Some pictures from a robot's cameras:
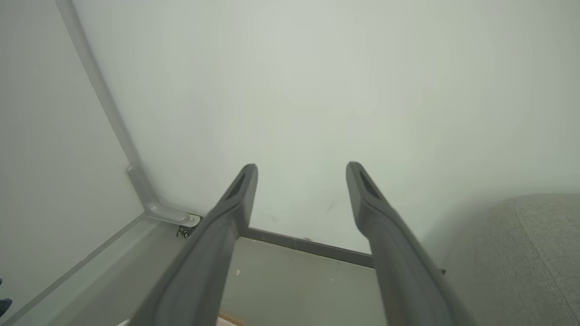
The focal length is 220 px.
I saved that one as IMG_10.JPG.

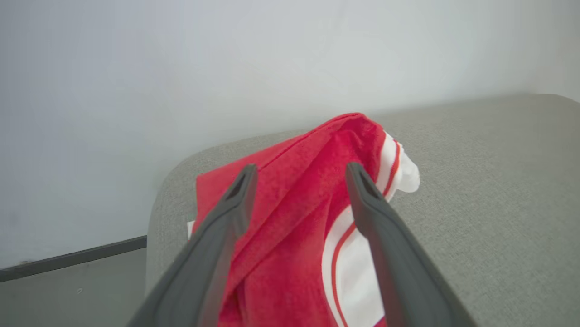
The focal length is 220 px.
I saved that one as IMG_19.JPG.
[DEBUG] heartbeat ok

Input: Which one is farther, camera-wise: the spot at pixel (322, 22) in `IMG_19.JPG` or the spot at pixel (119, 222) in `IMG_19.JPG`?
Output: the spot at pixel (119, 222) in `IMG_19.JPG`
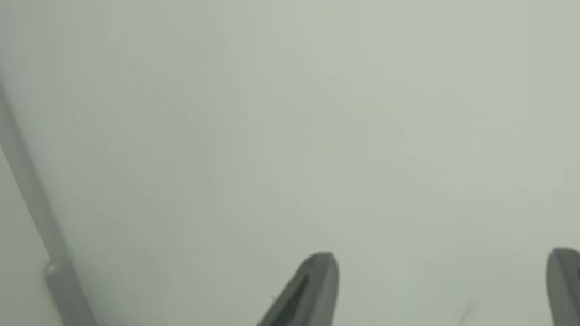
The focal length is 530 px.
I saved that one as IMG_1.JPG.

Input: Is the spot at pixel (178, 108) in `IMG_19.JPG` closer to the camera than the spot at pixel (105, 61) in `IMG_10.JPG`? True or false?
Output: true
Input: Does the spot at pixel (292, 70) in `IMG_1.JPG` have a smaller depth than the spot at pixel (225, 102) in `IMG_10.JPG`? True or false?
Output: false
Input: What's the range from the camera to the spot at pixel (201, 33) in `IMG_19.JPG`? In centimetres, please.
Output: 25.1 cm
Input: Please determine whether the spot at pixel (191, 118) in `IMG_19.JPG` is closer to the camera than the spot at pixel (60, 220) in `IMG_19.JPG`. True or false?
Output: true
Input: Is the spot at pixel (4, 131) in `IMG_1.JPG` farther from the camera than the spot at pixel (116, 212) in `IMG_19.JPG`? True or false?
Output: true
